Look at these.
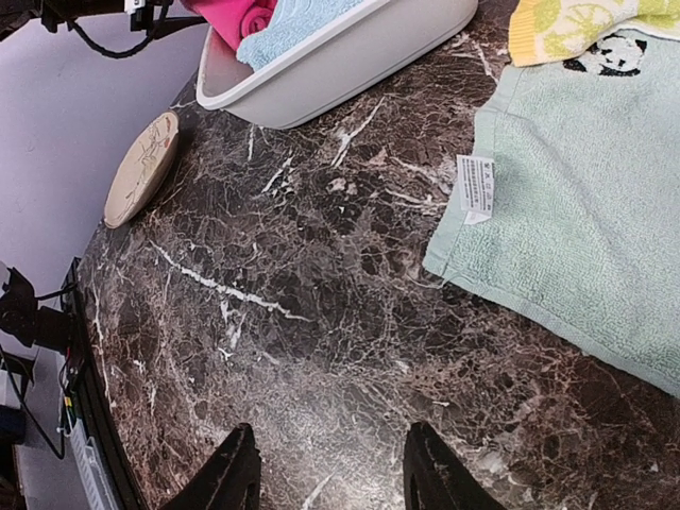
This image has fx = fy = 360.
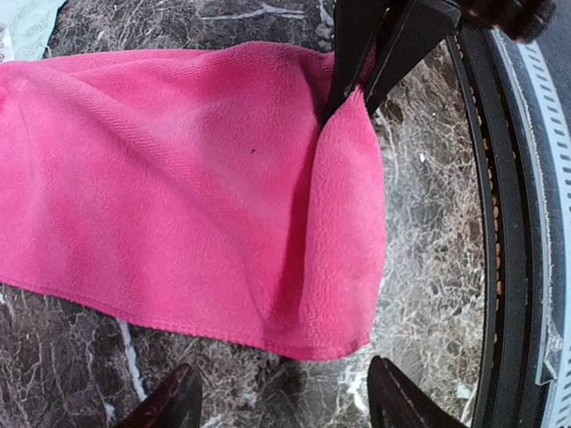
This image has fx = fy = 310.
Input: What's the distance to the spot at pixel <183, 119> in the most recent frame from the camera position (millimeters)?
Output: 144 mm
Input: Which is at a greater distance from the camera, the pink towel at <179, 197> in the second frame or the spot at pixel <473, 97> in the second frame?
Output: the spot at pixel <473, 97> in the second frame
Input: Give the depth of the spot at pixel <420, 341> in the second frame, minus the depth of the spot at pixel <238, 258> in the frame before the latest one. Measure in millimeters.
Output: -148 mm
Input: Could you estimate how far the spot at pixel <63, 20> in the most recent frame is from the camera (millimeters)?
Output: 171 mm
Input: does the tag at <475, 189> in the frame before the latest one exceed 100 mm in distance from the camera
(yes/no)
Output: yes
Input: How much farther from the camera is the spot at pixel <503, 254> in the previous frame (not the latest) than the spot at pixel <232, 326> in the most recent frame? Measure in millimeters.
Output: 35 mm
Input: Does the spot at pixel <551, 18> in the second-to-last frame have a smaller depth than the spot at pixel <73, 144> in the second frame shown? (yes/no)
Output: no
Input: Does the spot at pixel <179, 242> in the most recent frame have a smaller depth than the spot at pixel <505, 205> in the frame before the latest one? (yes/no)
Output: yes
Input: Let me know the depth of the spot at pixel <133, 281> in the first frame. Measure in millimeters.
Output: 400 mm
